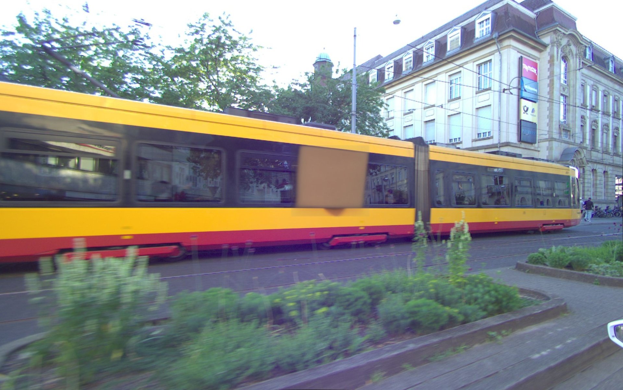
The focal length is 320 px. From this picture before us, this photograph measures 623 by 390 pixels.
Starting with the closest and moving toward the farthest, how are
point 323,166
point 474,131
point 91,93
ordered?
point 91,93, point 323,166, point 474,131

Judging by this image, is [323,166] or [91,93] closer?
[91,93]

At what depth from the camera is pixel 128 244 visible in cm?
682

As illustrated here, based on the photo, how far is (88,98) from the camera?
6.04 meters

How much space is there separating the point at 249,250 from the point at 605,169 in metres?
51.2

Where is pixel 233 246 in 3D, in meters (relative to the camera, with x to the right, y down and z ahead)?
(-2.18, 1.28, 8.61)

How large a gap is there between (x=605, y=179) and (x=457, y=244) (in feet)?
166

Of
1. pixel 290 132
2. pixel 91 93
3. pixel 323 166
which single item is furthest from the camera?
pixel 323 166

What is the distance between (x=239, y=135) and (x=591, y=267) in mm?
7514

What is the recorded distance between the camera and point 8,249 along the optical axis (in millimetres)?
5460

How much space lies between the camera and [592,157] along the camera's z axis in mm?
38186

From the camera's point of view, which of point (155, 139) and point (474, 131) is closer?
point (155, 139)

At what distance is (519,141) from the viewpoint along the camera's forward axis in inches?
1247

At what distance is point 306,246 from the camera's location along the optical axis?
8.68 m

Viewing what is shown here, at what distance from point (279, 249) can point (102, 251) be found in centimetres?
379

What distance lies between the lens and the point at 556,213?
50.8 feet

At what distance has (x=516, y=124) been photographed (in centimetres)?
3164

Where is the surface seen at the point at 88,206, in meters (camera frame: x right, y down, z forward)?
(-4.23, 0.17, 6.00)

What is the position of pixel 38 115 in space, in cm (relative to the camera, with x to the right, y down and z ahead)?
(-484, -139, 562)

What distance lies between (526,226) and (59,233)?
57.1 feet

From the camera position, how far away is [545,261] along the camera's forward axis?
6.20 m

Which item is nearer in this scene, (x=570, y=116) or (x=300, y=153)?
(x=300, y=153)

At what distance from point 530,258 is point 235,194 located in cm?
646
